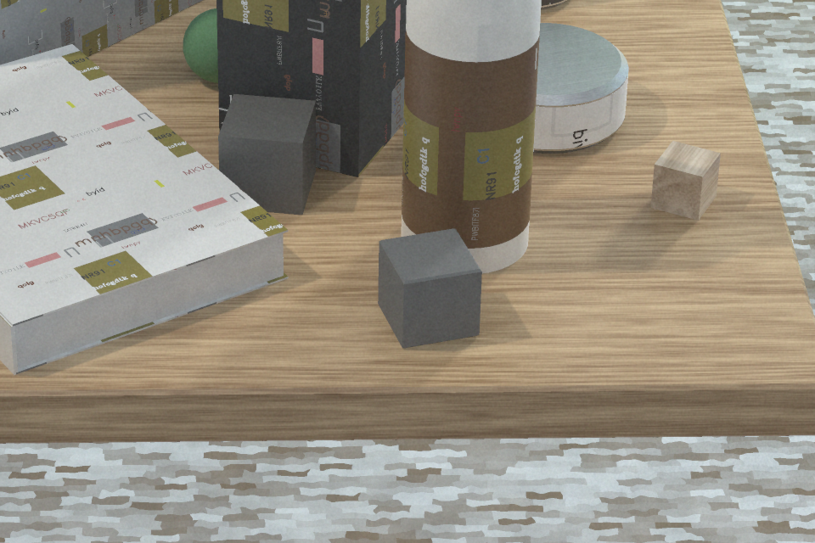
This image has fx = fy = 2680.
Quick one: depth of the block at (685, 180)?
Looks like 4.4 ft.
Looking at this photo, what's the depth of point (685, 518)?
I'd estimate 8.6 ft.
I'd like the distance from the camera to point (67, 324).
It's roughly 4.0 ft from the lens.
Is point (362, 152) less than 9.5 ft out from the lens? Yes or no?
Yes.
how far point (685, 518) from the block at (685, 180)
It comes to 4.3 ft.
